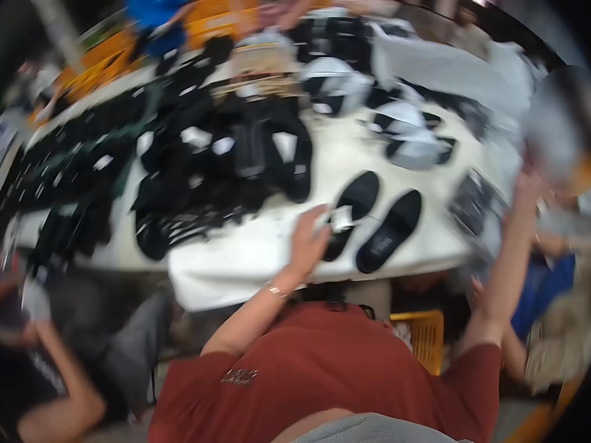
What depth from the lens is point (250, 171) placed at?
49.4cm

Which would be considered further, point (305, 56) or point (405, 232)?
point (305, 56)

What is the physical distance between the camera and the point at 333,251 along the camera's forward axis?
0.52 m

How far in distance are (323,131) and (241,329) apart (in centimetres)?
57.2

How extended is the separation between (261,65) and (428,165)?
2.298 feet

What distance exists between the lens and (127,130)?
0.76m

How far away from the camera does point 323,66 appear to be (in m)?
0.62

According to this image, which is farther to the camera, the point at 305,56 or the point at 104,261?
the point at 305,56

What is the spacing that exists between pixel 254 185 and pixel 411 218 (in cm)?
40.7

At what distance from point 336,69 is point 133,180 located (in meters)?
0.77

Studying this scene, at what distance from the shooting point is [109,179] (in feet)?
2.05

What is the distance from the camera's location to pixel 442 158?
59.1 centimetres

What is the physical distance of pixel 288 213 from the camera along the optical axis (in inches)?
22.92

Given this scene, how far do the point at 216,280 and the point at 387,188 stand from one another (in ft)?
1.65

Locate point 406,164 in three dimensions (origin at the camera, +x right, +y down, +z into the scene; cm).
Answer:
(33.9, -17.0, 61.7)

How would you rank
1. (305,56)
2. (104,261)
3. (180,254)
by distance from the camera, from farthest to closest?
(305,56) → (104,261) → (180,254)

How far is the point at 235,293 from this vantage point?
515 mm

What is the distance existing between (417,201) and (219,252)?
52.4cm

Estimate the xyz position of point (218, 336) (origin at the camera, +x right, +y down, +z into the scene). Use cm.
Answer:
(-14.2, 22.1, 37.5)

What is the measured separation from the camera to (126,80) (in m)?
1.03

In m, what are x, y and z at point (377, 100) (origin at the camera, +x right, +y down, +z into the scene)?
(0.296, -0.418, 0.679)

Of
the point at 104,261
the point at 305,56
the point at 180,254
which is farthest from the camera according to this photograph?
the point at 305,56
